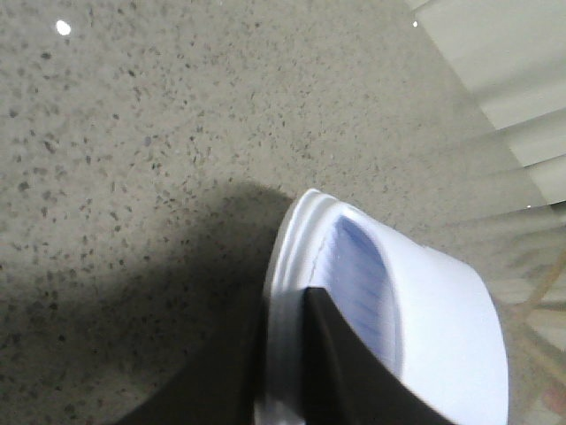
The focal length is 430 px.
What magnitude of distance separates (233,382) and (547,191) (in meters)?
0.849

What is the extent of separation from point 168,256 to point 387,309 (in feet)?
0.253

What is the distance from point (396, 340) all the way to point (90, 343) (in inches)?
3.65

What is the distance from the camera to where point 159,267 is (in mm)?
150

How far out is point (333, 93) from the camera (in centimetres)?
27.4

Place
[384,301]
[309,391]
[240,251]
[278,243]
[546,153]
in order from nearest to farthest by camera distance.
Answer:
[309,391]
[278,243]
[384,301]
[240,251]
[546,153]

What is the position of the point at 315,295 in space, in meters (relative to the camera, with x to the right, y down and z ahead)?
(0.008, 0.024, 0.106)

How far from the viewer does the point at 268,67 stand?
225 mm

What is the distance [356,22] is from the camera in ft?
1.062

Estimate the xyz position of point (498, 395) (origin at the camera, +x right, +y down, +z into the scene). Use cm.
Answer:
(8.0, 7.5, 16.4)

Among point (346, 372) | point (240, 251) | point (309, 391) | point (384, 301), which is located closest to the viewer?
point (346, 372)

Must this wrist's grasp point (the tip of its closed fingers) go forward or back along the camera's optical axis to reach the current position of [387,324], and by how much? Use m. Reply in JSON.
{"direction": "forward", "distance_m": 0.026}

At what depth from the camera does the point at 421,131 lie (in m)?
0.382

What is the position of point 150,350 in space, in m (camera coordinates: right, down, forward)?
(-0.043, 0.050, 0.141)

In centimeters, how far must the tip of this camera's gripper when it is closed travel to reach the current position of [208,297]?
5.4

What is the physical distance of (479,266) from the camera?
0.420 meters

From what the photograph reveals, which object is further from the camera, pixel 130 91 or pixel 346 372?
pixel 130 91

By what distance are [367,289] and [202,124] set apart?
0.093 metres

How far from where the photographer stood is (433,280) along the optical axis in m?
0.165

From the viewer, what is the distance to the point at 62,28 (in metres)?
0.142

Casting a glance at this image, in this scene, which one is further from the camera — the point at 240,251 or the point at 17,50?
the point at 240,251

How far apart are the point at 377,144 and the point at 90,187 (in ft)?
0.700

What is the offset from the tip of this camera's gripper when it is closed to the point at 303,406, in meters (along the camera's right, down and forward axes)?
(0.005, 0.015, -0.017)

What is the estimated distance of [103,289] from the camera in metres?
0.133

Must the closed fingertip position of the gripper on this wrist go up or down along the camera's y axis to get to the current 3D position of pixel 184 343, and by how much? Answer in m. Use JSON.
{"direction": "down", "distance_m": 0.018}

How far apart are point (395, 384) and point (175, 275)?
0.325 ft
